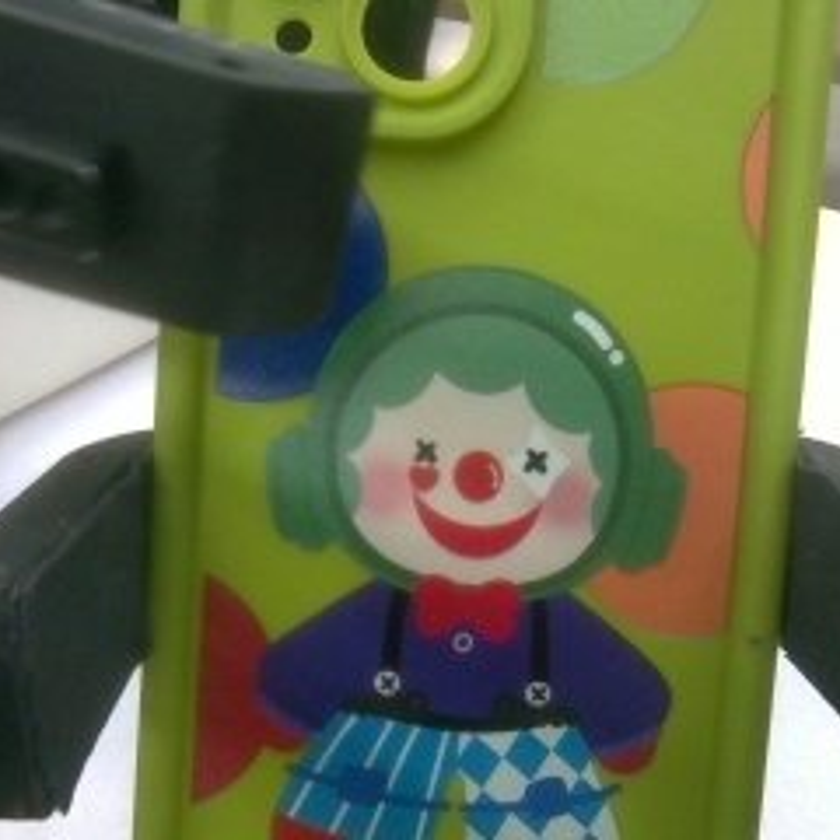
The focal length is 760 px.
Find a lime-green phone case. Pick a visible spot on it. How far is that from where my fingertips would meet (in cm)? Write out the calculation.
Where the fingertips would meet: at (450, 464), depth ≈ 11.2 cm
Lime-green phone case: at (470, 474), depth ≈ 8.2 cm
Forward = object depth − fingertip depth = 8.2 − 11.2 = -3.0 cm
Right of the fingertips ≈ 0.0 cm
Down from the fingertips ≈ -0.1 cm
Straight-line distance = √(forward² + right² + down²) = √((-3.0)² + 0.0² + (-0.1)²) = 3.0 cm
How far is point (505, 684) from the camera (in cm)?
8.3
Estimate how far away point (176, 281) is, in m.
0.061
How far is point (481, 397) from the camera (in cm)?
8.1
